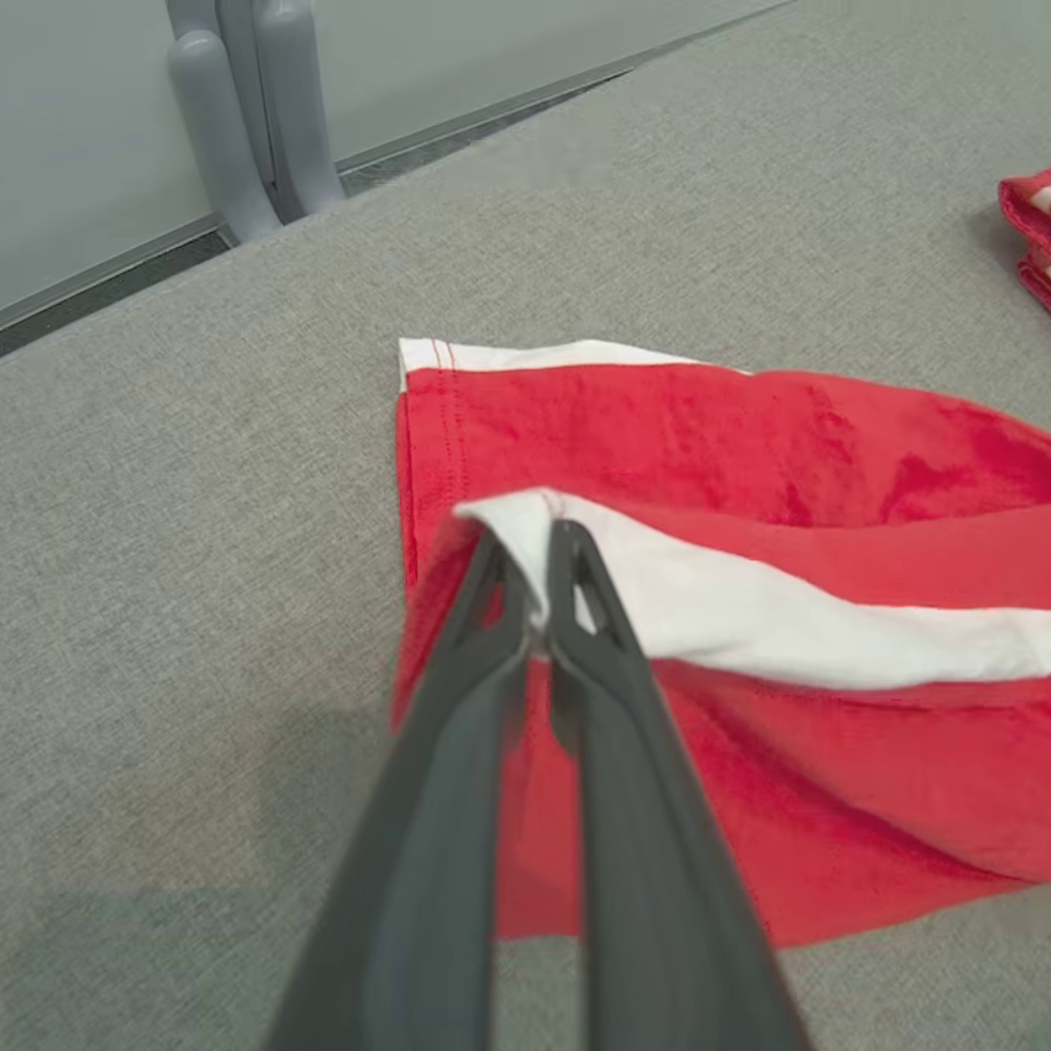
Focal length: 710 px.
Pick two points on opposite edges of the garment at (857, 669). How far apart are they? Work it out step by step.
Physical span: about 19.0 cm
Endpoints: (818, 939), (899, 390)
Span in pixels = sqrt((899 - 818)^2 + (939 - 390)^2) = 555 px
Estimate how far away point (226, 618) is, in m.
0.205
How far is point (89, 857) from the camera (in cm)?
17.6
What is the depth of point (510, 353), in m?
0.263
